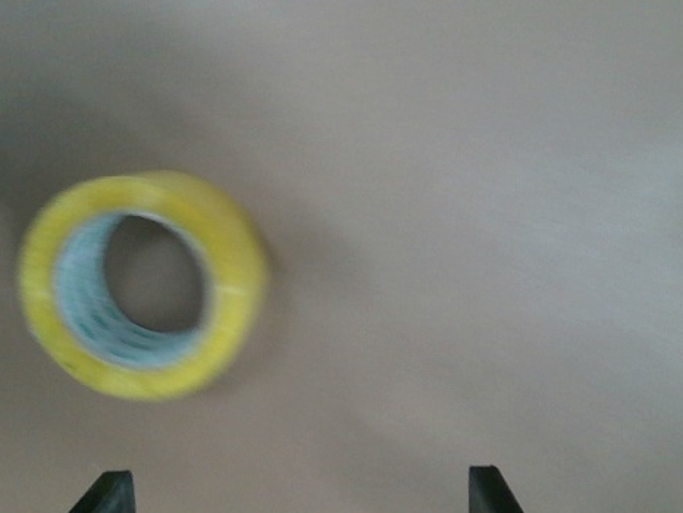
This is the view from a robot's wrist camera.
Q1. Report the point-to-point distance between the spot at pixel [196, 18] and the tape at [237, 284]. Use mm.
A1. About 136 mm

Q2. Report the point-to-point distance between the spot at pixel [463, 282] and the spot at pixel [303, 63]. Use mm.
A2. About 142 mm

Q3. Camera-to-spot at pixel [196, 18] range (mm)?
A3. About 287 mm

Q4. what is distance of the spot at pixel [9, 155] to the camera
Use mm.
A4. About 307 mm

